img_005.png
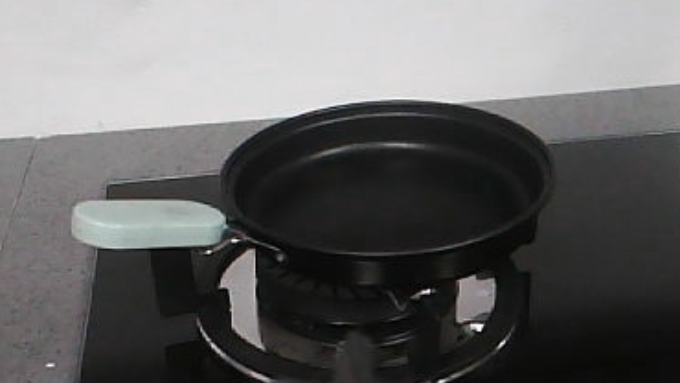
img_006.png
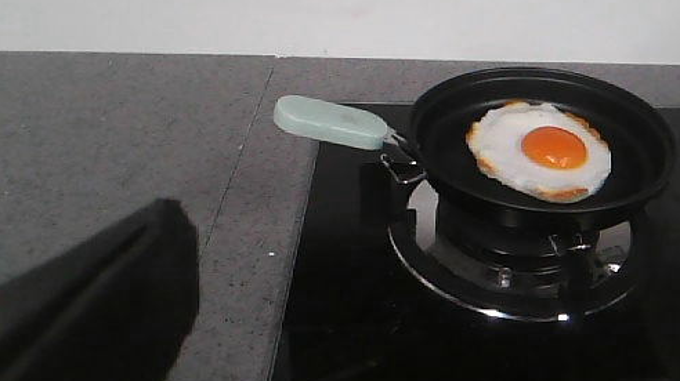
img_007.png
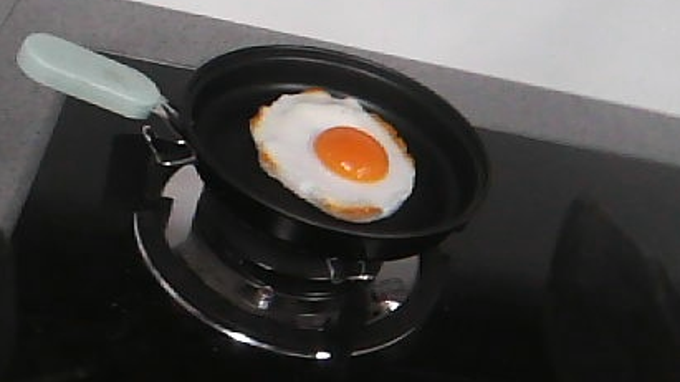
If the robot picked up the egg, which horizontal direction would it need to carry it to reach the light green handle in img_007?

left

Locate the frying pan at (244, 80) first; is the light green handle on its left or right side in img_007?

left

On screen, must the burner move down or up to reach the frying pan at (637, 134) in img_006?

up

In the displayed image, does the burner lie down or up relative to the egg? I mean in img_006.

down

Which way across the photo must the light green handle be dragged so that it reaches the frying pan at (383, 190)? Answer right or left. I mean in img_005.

right

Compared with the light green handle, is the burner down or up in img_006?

down

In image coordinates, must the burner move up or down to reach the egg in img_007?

up

